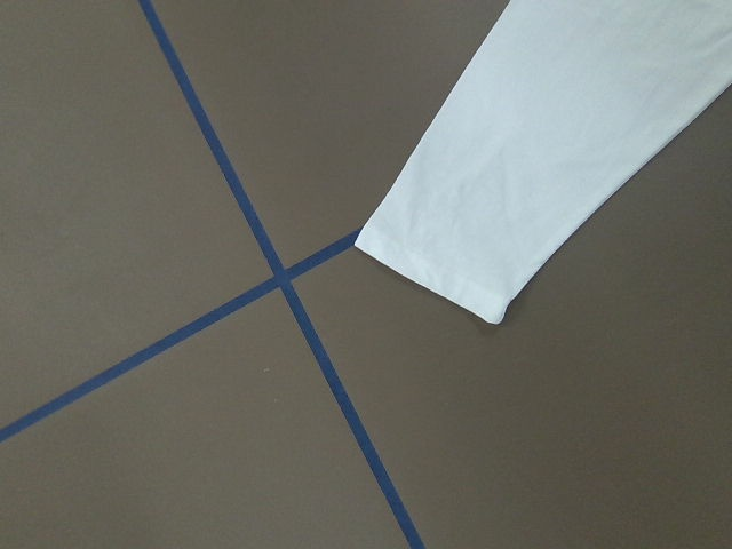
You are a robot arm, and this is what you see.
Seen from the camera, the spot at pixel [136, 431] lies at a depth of 0.444m.
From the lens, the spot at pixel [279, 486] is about 0.425m away.
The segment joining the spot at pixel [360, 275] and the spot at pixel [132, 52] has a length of 0.288m.
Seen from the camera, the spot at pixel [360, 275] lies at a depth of 0.431m.
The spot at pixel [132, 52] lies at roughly 0.473m from the camera.
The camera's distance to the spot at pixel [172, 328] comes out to 0.447m.
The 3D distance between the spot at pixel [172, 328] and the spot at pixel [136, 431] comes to 0.091m.
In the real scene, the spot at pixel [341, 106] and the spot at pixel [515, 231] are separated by 0.176m, point to point.
